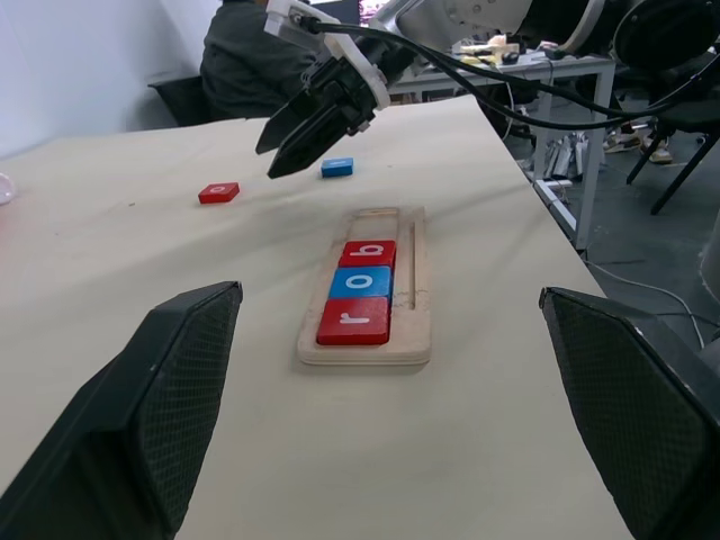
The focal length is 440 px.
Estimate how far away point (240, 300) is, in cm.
10.4
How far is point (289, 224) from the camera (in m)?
0.32
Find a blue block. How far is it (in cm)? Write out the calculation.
Pixel: (335, 168)
Edges: (321, 168), (353, 168)
Size in the image = 353 − 321 = 32 px
True size ≈ 2.9 cm
Distance from the camera = focal length × true size ÷ size in the image = 440 × 2.9 ÷ 32 = 39.9 cm
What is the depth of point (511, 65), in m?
1.22
